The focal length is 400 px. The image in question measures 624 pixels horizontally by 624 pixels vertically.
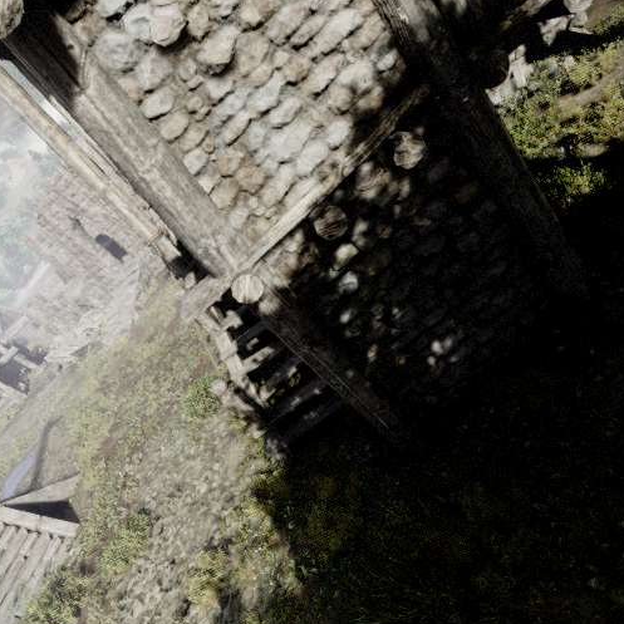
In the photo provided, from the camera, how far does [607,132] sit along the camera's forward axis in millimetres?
6133

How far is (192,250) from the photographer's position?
386cm

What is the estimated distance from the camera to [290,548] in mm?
6129

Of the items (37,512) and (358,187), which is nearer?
(358,187)

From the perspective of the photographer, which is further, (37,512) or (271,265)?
(37,512)

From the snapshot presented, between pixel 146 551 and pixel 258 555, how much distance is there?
320 cm

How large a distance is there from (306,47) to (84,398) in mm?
17861

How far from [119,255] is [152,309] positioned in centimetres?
977

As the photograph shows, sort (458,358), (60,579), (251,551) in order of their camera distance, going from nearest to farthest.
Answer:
(458,358) < (251,551) < (60,579)

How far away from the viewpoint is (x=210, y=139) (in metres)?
3.53

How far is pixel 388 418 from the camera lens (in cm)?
519

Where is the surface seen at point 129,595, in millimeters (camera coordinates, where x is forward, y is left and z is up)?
(7560, 3429, -5299)

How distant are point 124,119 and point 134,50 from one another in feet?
1.84

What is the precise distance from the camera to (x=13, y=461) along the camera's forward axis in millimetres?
17835

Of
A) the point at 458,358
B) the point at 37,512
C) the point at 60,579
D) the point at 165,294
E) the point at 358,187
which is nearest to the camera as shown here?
the point at 358,187

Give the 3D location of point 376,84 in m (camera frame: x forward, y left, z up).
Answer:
(3.61, -0.57, 2.07)

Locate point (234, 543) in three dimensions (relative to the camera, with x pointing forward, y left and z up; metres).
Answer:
(6.89, 1.33, -3.89)

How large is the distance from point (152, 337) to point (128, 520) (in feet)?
37.8

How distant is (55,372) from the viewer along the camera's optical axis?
76.1ft

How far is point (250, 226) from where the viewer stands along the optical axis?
3899 mm

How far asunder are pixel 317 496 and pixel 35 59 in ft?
20.9

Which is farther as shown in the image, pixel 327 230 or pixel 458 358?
pixel 458 358

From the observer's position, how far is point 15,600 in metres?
9.30
